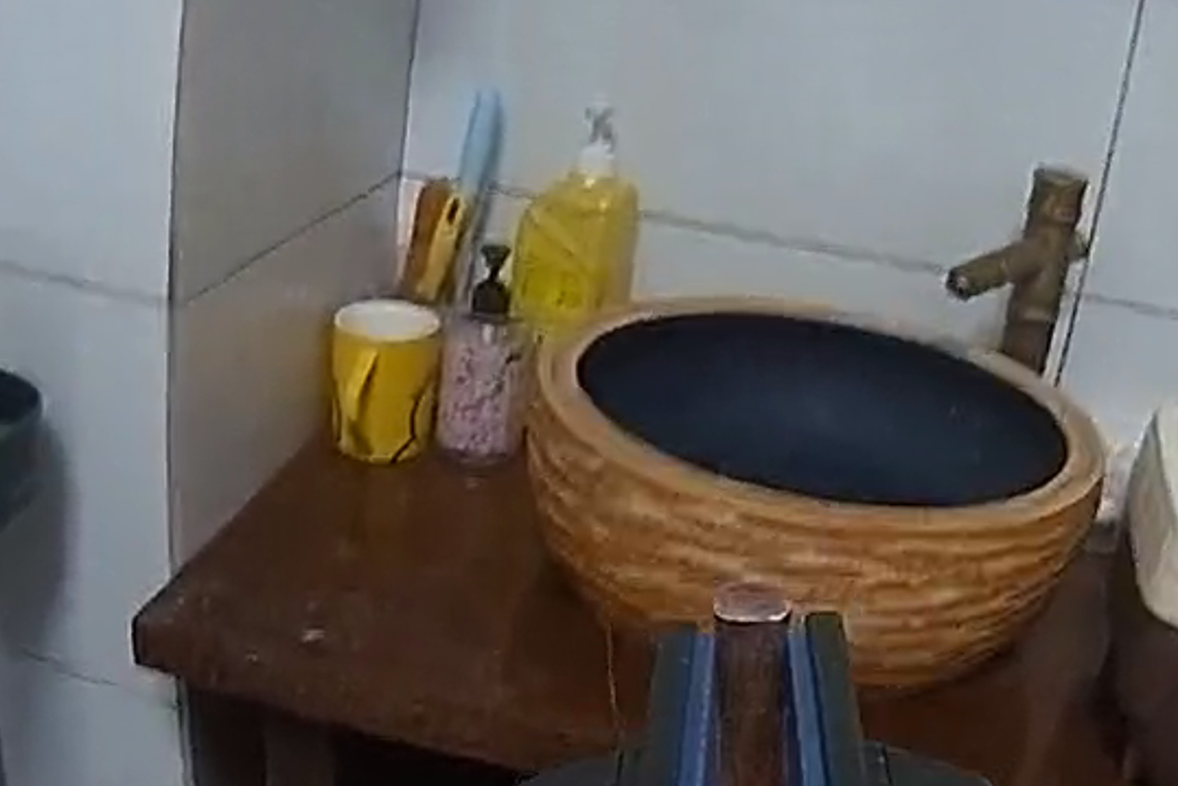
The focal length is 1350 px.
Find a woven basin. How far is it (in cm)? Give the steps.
Location: (657, 511)
Endpoints: (533, 423), (1072, 553)
Size in pixels = sqrt((1072 - 533)^2 + (553 - 423)^2) = 554 px
Actual size: about 33.4 cm
Depth = focal length * actual size / size in pixels = 1350 * 33.4 / 554 = 81.4 cm
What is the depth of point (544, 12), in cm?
109.7
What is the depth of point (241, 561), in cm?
84.5
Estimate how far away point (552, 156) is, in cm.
113.1
